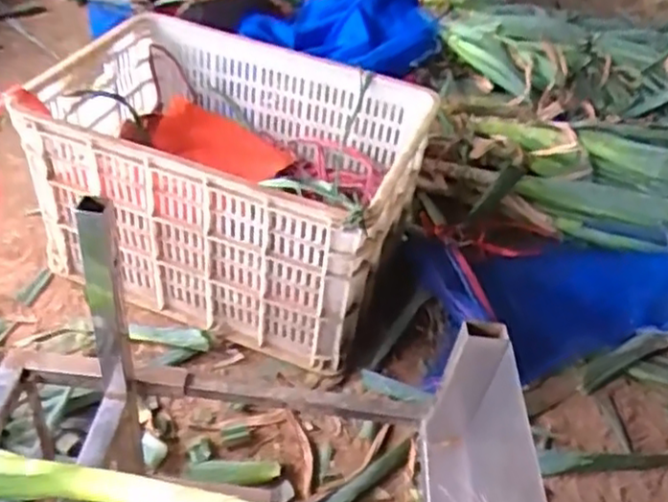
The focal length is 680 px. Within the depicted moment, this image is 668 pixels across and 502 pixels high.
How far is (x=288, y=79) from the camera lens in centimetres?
102.4

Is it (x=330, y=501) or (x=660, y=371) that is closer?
(x=330, y=501)

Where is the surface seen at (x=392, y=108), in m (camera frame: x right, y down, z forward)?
(0.086, -0.209, 1.011)

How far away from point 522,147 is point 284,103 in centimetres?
42.4

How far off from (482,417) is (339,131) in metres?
0.56

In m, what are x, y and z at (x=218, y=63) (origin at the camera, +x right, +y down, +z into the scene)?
(-0.170, -0.277, 1.014)

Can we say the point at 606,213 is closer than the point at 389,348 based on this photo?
No

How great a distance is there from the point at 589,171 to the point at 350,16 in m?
0.58

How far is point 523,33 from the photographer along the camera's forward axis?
1.41 meters

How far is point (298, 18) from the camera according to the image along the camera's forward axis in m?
1.56

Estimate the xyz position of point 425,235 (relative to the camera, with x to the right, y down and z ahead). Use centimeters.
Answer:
(15.6, -2.6, 117.1)

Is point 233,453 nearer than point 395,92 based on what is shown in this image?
Yes

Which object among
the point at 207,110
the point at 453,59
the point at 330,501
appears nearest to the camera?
the point at 330,501

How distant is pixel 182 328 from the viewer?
1.00 m

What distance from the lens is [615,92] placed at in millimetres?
1391

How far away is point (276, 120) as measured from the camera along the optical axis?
1.11 metres

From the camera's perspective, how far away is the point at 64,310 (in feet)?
3.42

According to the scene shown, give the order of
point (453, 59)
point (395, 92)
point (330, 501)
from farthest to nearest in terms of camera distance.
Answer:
1. point (453, 59)
2. point (395, 92)
3. point (330, 501)

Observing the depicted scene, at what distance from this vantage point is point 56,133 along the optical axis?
0.89 meters

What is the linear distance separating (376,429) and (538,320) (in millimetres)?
321

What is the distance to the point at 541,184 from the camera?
1.21 metres

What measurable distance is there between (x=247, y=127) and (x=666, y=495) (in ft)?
2.68

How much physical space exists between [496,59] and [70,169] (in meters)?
0.88
